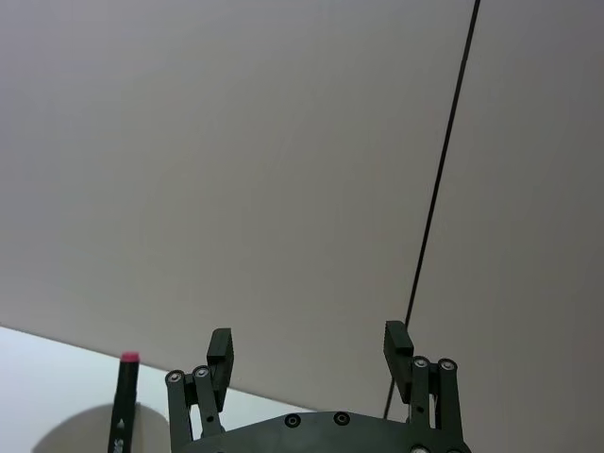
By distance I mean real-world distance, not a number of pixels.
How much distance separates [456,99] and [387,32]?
0.102 meters

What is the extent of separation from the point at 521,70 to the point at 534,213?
15.0 cm

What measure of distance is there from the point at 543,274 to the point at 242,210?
35.6 centimetres

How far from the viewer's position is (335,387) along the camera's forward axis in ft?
1.625

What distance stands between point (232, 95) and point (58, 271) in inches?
14.72

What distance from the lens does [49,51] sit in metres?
0.464

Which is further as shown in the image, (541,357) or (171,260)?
(171,260)

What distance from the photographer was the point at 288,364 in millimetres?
503

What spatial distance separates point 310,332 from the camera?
0.486 meters

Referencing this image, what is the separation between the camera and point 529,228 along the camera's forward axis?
1.316 feet

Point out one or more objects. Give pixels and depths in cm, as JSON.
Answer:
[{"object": "pen", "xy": [123, 405], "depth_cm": 27.1}]

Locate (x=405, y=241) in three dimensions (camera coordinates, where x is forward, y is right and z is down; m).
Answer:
(0.434, 0.119, 0.017)

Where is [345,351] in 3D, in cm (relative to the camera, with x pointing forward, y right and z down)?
(48.1, 5.5, 16.3)

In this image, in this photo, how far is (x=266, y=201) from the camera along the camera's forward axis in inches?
18.07

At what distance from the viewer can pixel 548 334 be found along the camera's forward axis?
42.0 cm

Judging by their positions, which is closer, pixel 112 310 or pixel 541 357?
pixel 541 357

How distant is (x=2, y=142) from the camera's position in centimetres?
50.4

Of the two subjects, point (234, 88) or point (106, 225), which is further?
point (106, 225)
